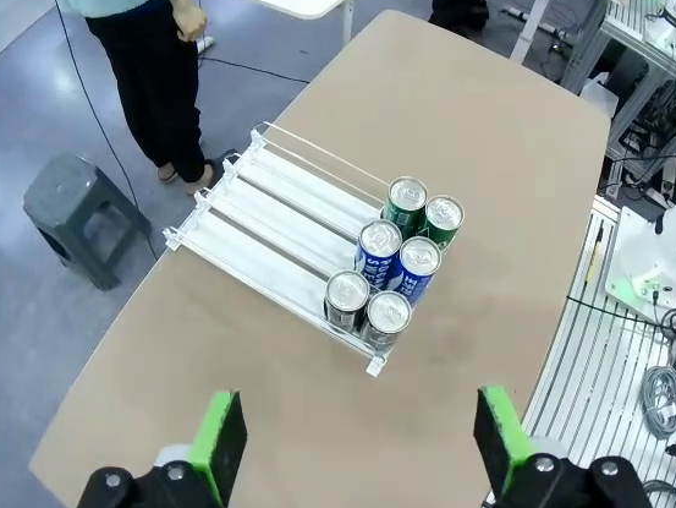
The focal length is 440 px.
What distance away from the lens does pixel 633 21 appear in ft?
4.34

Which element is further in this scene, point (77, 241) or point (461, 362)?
point (77, 241)

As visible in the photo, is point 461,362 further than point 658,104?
No

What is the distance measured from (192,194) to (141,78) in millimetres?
680

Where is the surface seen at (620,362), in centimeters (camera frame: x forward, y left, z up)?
(74.7, -57.3, -22.2)

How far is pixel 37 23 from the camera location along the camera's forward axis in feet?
7.62

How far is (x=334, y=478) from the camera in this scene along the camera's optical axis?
53.8cm

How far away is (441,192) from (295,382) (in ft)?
1.29

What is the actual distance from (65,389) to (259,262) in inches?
49.63

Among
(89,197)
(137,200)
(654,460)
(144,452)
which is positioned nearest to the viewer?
(144,452)

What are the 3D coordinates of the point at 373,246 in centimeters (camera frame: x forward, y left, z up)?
(52.4, -4.2, 0.9)

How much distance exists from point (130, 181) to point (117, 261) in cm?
37.5

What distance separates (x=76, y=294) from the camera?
5.034ft

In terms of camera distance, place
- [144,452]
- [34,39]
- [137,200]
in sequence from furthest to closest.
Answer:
[34,39]
[137,200]
[144,452]

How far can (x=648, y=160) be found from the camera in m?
1.68

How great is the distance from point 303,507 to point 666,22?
6.186ft

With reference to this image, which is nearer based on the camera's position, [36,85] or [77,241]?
[77,241]

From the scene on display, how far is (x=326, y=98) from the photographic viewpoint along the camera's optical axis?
2.642 feet

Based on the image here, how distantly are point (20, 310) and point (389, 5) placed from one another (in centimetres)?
256.5

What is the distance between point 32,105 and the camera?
1.96 m

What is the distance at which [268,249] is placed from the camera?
667 millimetres

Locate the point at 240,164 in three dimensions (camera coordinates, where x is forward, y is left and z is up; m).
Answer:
(0.726, 0.167, 0.151)

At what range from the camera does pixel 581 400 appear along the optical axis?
0.72 meters
